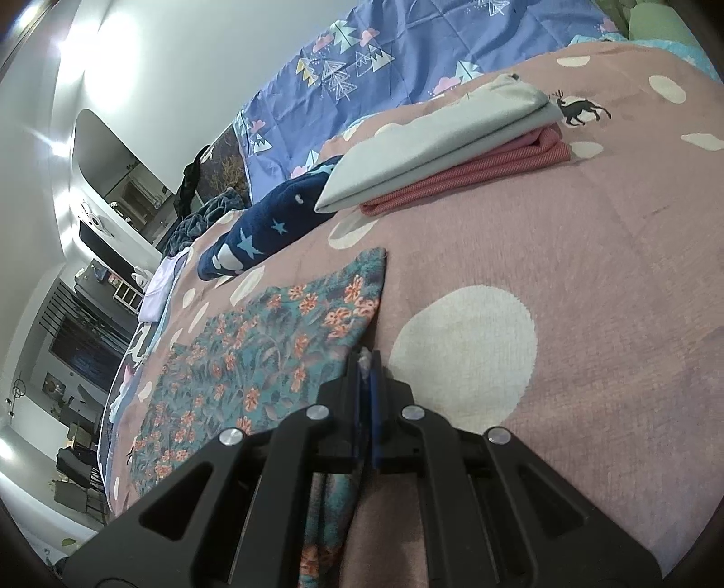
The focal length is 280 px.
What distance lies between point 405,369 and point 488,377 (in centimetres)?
4.0

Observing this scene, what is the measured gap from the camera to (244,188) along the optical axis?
1.123 metres

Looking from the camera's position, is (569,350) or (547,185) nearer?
(569,350)

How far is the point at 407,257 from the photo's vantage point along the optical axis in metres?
0.172

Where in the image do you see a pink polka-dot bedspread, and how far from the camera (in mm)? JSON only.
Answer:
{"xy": [566, 253], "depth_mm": 100}

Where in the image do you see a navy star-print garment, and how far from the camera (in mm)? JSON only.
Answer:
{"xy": [267, 231], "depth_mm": 395}

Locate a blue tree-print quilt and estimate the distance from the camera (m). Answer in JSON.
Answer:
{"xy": [407, 59], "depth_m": 0.619}

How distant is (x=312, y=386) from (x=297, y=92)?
1.054 m

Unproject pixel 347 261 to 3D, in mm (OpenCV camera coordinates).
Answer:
(-11, -20, 215)

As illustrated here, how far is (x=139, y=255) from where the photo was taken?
8.082 feet

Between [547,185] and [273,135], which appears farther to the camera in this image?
[273,135]

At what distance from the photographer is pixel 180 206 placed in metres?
1.368

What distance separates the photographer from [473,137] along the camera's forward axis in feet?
0.545

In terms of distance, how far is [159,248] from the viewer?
265.0cm

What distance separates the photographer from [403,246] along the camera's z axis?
0.181 m

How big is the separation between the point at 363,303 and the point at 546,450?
0.123 meters

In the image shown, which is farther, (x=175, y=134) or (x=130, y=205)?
(x=130, y=205)

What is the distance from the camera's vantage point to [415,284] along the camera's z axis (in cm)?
15.4

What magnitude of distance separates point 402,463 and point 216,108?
1596mm

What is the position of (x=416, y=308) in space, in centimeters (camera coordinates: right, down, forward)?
(2.9, 1.1, 14.2)
